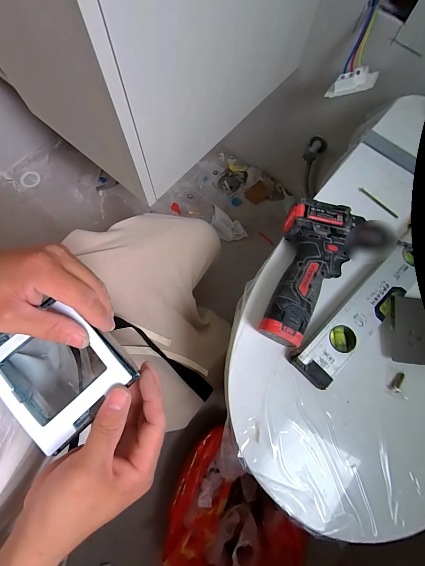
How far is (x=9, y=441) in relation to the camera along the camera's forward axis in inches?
10.06

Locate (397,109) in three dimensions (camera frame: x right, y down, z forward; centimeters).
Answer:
(32.4, -30.5, 46.2)

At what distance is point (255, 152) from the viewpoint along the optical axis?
2.877 ft

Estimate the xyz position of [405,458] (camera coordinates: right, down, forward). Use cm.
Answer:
(23.5, 21.5, 32.5)

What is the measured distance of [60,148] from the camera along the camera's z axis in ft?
3.078

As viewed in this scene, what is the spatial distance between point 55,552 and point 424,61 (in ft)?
2.719

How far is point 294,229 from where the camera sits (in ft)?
1.149

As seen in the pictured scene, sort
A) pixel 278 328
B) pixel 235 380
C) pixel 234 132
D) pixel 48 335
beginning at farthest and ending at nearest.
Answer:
pixel 234 132
pixel 235 380
pixel 278 328
pixel 48 335

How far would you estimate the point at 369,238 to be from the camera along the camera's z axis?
377mm

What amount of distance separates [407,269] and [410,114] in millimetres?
303

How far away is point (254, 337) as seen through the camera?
0.354 metres

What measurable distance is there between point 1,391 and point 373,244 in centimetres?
46.5

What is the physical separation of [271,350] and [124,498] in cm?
21.9

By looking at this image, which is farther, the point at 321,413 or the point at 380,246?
the point at 380,246

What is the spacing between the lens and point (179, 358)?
0.529 metres

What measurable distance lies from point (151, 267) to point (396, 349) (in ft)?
1.350

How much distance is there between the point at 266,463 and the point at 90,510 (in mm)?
197

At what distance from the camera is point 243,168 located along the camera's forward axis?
934mm

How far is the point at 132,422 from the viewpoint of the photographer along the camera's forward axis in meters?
0.275

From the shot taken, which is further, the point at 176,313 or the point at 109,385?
the point at 176,313

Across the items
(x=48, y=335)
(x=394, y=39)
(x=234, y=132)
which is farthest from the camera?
(x=234, y=132)

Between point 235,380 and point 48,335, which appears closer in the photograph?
point 48,335

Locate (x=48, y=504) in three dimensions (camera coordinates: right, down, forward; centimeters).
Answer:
(-12.0, 16.2, 19.4)
